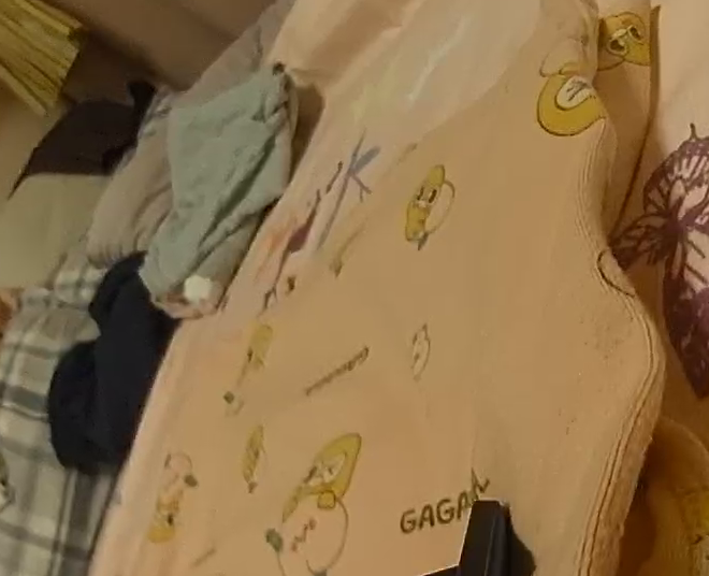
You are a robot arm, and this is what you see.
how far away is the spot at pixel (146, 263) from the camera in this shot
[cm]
77.6 centimeters
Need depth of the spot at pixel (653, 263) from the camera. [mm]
118 millimeters
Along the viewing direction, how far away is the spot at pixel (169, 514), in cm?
31.9 centimeters
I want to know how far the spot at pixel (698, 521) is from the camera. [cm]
7.6 centimeters
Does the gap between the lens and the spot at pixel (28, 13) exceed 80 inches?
no
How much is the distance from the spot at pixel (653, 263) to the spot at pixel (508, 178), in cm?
4.2 centimeters
